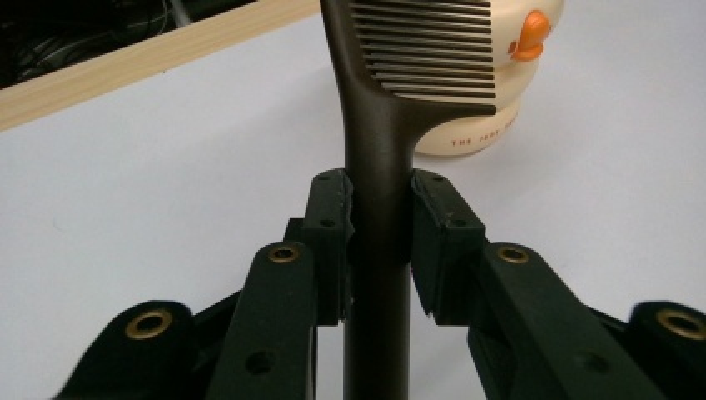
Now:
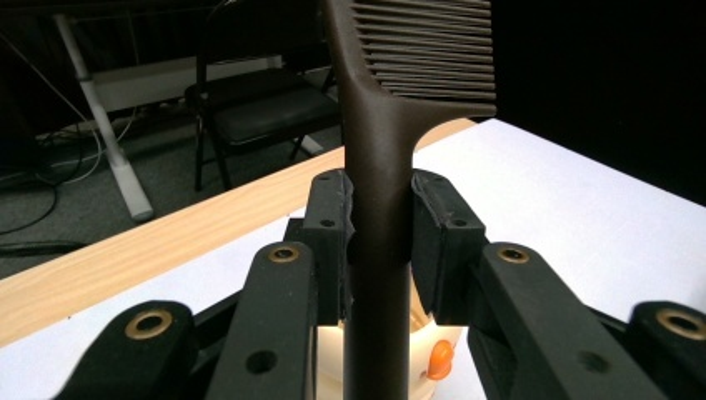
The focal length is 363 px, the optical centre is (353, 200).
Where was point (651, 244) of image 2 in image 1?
out of view
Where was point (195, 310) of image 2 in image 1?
[274, 67]
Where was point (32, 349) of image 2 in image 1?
[140, 89]
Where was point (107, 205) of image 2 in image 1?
hidden
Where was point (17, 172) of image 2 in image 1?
[97, 32]
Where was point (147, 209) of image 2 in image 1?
hidden
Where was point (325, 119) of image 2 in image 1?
out of view
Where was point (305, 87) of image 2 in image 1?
out of view
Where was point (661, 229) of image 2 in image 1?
out of view
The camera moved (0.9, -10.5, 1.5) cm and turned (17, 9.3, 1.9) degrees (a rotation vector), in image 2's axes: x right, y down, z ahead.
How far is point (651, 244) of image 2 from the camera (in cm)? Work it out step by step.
Match in image 1: out of view, so can't triangulate
Depth by eye ≈ 38.0 cm
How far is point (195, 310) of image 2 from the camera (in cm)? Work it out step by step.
Match in image 1: (274, 67)
Lens distortion: small
With the camera's turn undone = (274, 67) rotated by (-17, -9.3, -1.9) degrees = (213, 180)
Parallax in y = 180 - 310 = -130 px
Pixels from centre = 180 - 200 = -20 px
Depth = (focal length · move down - pixels from centre · move ahead) / parallax = (363 · (-10.5) - (-20) · 1.5) / (-130) = (-3811.5 - (-30)) / (-130) = -3781.5 / (-130) = 29.1 cm
